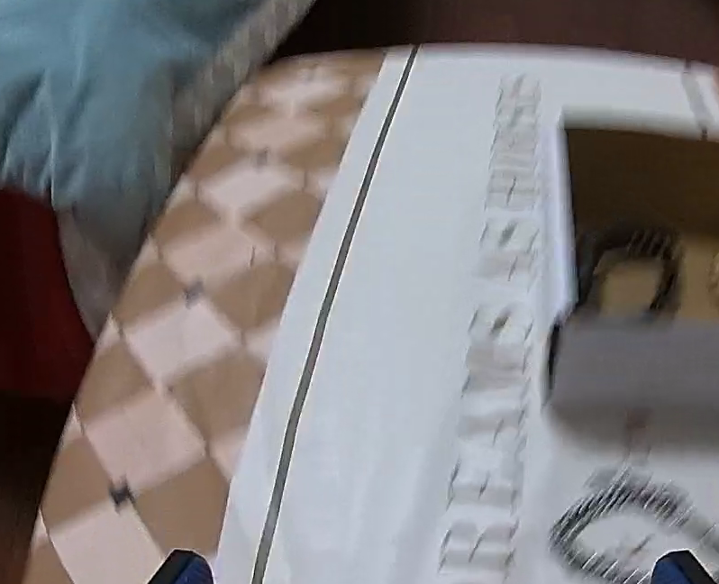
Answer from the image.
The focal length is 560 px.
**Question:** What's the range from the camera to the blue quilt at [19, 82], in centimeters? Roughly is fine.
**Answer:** 34 cm

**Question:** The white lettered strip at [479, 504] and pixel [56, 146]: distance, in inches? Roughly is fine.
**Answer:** 14 in

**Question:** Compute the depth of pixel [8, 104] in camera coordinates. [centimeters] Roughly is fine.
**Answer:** 34 cm

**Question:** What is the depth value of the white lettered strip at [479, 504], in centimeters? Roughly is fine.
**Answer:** 20 cm

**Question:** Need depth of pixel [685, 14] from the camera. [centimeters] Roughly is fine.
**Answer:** 140 cm

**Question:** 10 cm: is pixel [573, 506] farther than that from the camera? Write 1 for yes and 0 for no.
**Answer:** 1

